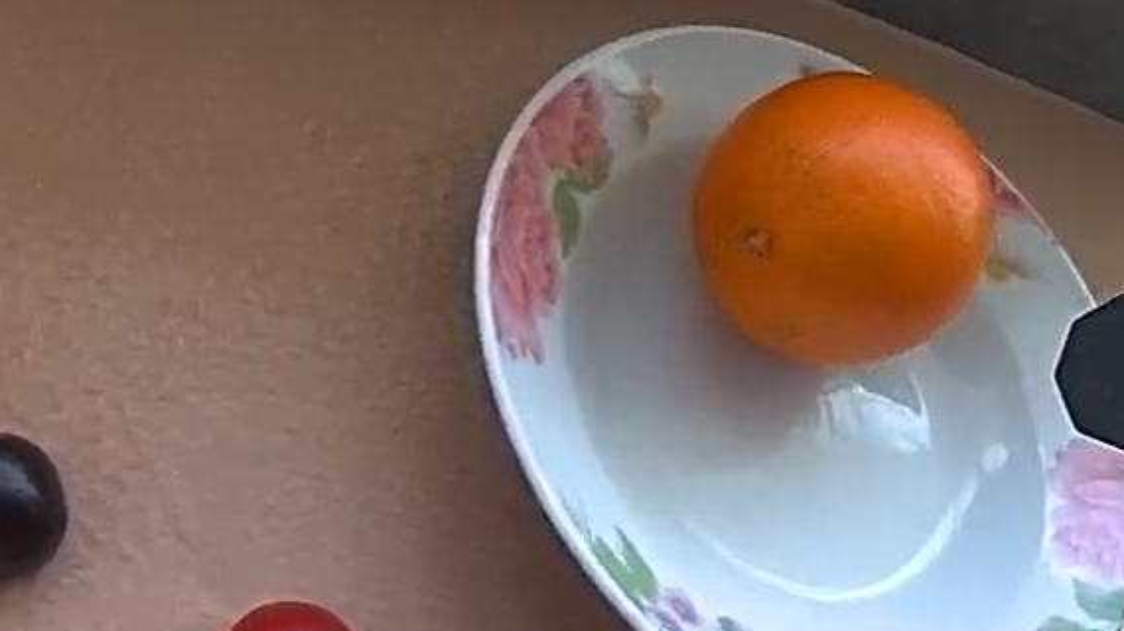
Q: left or right: which way must the large orange at 839,204 shift to be centred horizontally in the frame? Answer in JSON.
A: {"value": "left"}
Q: To place the flowered plate at 839,551 at the large orange at 839,204, would a person move it down or up in the picture? Answer in JSON.
A: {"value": "up"}
Q: Is the width of the large orange at 839,204 smaller than 5 centimeters? Answer in JSON.
A: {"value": false}
